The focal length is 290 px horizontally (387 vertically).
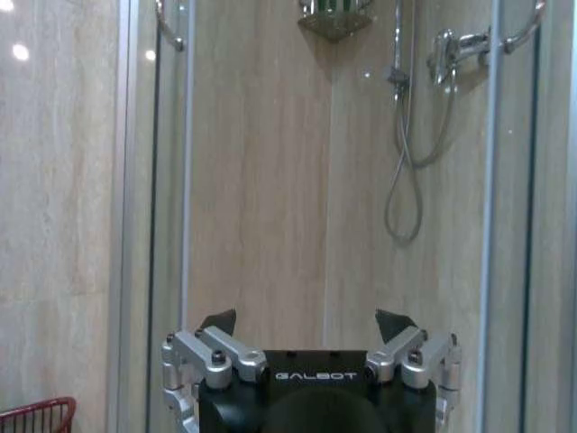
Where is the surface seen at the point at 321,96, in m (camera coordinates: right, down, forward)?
(0.139, -0.431, 1.370)

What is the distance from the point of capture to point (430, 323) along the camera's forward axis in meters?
0.997

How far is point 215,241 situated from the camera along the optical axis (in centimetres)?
109.0

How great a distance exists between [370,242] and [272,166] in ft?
1.527

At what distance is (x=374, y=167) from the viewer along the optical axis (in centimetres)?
120.4

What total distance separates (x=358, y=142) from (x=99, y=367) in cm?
110.9

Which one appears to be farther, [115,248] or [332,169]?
[332,169]

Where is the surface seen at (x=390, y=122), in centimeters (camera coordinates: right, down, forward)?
(38.7, -28.6, 115.1)

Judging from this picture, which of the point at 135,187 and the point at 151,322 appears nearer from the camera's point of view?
the point at 151,322

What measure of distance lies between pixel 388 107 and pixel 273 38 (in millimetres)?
511

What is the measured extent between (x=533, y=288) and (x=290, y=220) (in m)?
0.900

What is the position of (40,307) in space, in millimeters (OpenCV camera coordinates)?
(-676, 176, 792)

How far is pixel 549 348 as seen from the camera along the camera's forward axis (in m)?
0.757

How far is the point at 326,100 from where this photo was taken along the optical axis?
1388 millimetres

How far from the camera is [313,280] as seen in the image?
137.5cm

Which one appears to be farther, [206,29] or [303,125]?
[303,125]

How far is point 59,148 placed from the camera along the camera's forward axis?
31.68 inches

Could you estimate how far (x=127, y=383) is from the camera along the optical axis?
853mm

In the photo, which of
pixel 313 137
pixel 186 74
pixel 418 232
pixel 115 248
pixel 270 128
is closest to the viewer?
pixel 186 74

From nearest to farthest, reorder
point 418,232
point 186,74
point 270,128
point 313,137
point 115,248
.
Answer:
point 186,74 < point 115,248 < point 418,232 < point 270,128 < point 313,137

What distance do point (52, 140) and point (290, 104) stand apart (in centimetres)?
82.8

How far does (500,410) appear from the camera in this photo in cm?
48.9

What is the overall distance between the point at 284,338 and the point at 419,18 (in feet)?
3.535
